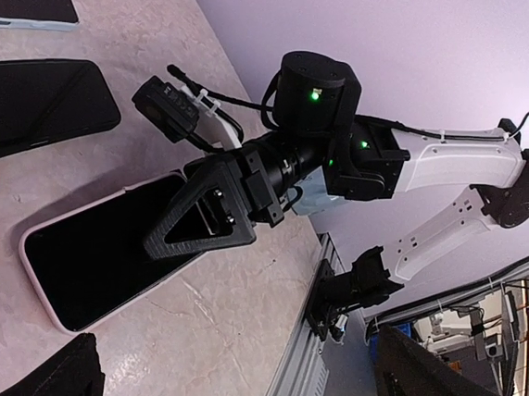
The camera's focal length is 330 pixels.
### For the next grasp on the phone at (19,106), shift left or shift right?
Left

### In gripper-forward terms, how far away is the phone at (19,106) from the tips? Round it. Spell it out.
Six inches

